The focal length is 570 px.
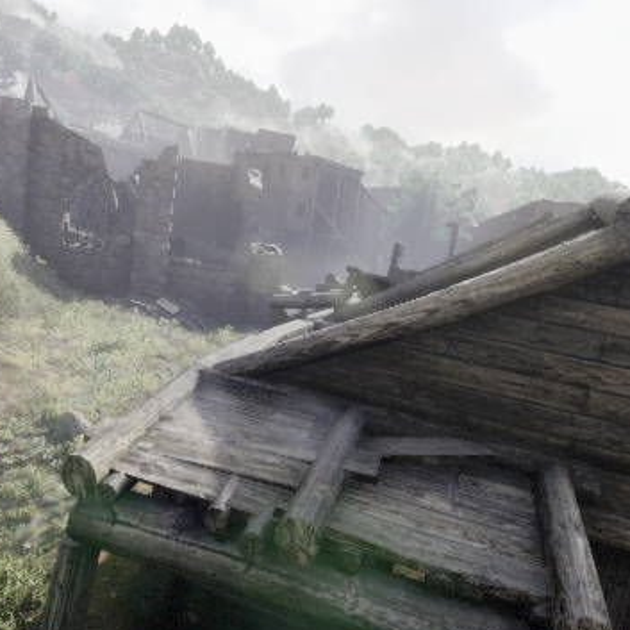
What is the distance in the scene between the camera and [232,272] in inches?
936

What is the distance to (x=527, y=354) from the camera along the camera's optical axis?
6.26m

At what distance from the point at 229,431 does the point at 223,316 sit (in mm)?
17854

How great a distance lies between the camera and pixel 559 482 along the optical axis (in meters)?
5.85

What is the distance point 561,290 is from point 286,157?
1584 inches

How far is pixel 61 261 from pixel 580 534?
21390 millimetres

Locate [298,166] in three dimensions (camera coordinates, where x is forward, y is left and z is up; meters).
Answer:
(43.94, 1.35, 11.17)

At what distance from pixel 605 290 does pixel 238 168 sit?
32.8 m

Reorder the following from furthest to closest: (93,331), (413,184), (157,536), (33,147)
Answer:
1. (413,184)
2. (33,147)
3. (93,331)
4. (157,536)

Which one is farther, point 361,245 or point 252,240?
point 361,245

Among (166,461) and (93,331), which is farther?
(93,331)

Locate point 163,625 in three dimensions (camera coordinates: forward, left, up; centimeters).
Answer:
(761, 211, -430)

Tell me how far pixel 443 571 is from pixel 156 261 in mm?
19923

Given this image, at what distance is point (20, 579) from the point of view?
7663 mm

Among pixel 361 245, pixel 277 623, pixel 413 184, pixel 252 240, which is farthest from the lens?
pixel 413 184

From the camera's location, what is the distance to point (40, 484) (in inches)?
381

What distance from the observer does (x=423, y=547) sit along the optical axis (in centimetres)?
489

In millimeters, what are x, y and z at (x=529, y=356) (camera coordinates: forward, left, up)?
(6259, -2287, -455)

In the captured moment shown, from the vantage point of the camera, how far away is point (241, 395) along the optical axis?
716 cm

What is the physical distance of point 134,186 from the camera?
35288mm

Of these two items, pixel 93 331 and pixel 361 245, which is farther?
pixel 361 245

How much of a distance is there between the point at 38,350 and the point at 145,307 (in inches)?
262

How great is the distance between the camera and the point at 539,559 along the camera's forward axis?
197 inches
